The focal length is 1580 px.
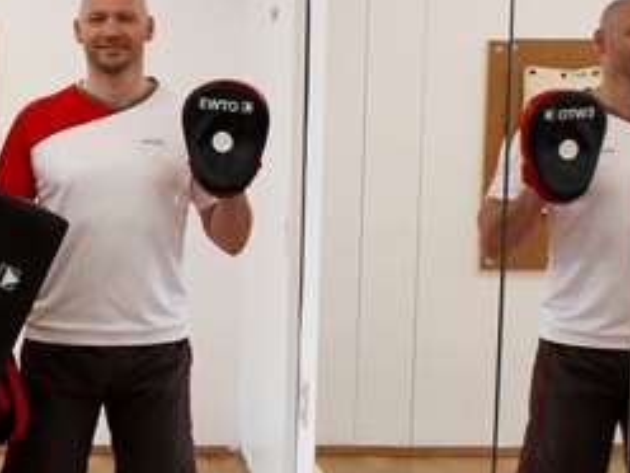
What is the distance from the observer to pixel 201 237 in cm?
618

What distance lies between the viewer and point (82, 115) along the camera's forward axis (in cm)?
320

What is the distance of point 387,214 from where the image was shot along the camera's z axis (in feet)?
10.7

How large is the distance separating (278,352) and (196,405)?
1570mm

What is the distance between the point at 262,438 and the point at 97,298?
2068 mm

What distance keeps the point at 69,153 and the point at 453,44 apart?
865 mm

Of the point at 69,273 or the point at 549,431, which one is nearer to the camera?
the point at 549,431

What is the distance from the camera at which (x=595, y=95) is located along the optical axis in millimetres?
2010

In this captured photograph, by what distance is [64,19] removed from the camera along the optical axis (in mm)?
6159

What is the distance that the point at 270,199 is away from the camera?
511 centimetres

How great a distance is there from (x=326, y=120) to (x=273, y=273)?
999mm

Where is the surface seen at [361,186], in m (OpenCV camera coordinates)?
(0.10, -0.11, 3.53)

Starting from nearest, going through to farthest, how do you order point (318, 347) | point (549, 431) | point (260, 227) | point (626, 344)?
point (626, 344) < point (549, 431) < point (318, 347) < point (260, 227)

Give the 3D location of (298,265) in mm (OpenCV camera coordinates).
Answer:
(-48, 84, 4557)

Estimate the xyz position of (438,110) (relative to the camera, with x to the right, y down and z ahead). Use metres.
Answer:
(0.22, -0.22, 2.82)

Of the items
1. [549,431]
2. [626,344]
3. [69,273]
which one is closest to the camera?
[626,344]

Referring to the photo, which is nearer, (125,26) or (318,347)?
(125,26)

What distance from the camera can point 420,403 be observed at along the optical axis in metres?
2.98

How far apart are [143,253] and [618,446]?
1.45 m

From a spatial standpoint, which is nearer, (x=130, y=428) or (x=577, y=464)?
(x=577, y=464)

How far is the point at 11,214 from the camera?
2796 millimetres

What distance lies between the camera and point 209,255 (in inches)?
246

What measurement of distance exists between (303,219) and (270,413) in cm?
72
